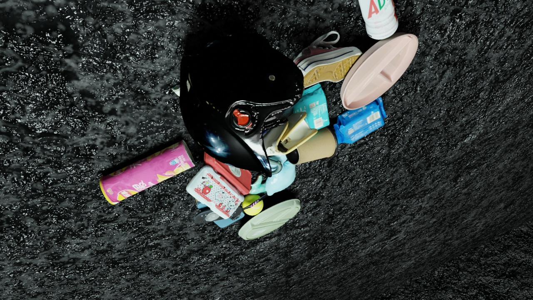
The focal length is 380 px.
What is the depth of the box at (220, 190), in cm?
97.4
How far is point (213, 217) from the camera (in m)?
1.07
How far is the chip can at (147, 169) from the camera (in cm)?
89.7
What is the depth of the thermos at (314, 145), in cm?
102.3
